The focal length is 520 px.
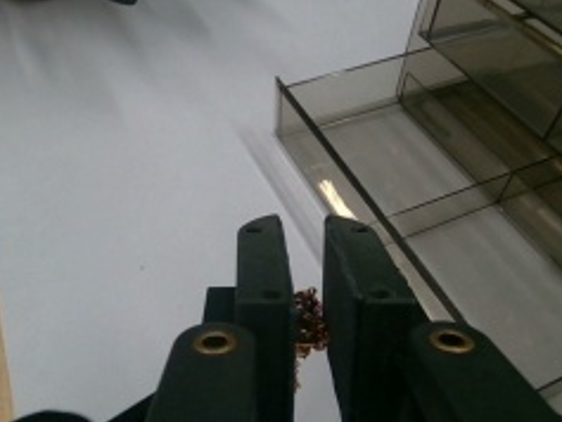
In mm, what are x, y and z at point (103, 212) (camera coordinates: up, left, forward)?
(-1, 70, 201)

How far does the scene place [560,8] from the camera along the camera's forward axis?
17.1cm

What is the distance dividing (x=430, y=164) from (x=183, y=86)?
0.413 ft

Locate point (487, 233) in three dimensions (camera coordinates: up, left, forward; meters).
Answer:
(-0.009, -0.082, 0.207)

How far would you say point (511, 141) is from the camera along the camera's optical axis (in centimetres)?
20.2

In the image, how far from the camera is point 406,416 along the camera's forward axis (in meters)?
0.072

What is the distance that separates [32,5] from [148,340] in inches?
9.44

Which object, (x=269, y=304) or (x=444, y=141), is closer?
(x=269, y=304)

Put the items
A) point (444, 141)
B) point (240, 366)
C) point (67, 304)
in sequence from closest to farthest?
point (240, 366)
point (67, 304)
point (444, 141)

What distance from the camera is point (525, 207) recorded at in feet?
0.669

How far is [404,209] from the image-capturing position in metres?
0.213

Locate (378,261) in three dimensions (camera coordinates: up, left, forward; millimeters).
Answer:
(-8, -16, 86)

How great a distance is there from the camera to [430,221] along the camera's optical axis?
8.14 inches

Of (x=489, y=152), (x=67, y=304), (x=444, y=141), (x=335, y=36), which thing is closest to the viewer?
(x=67, y=304)

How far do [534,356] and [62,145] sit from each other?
0.668 ft

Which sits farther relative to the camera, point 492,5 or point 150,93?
point 150,93

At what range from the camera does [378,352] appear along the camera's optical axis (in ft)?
0.244

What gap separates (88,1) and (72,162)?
0.476 ft

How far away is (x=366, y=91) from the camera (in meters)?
0.245

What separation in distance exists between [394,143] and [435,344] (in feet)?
0.596

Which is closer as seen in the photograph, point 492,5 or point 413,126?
point 492,5

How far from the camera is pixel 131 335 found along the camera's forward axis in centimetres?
16.7

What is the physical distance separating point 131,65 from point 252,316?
0.229m
